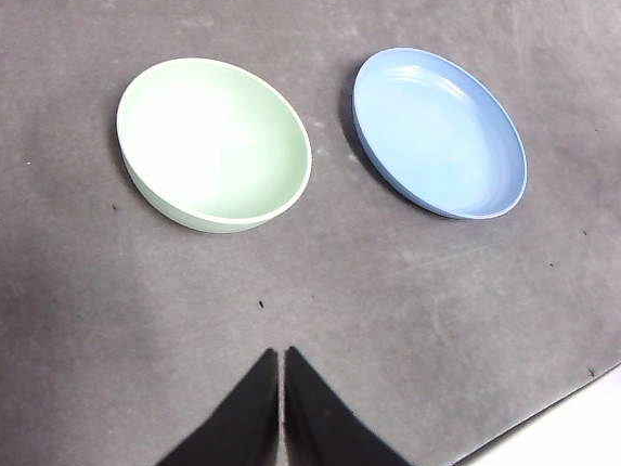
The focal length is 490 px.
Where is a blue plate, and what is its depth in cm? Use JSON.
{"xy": [439, 131], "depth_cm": 51.3}
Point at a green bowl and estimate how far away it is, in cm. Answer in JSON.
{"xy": [215, 142], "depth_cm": 39.2}
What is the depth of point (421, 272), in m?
0.427
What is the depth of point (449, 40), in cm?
60.0
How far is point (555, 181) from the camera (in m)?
0.560
